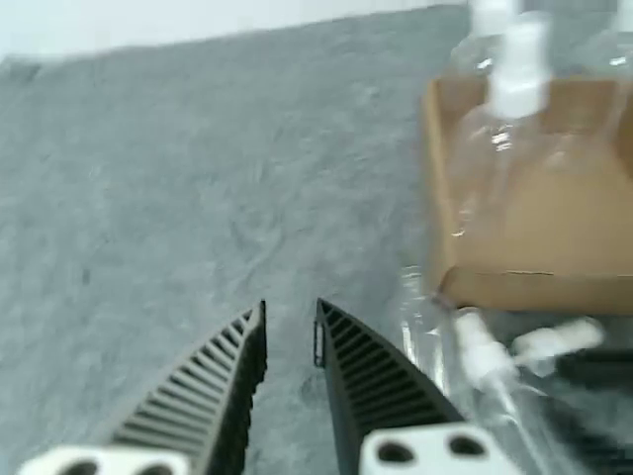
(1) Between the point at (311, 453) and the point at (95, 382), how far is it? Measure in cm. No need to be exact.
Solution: 12
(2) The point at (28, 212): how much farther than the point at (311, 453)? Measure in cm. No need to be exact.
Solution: 8
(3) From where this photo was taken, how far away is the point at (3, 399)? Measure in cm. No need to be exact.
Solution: 25
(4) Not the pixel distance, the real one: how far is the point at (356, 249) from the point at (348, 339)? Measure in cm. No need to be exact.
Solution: 17
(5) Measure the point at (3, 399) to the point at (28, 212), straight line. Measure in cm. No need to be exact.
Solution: 12
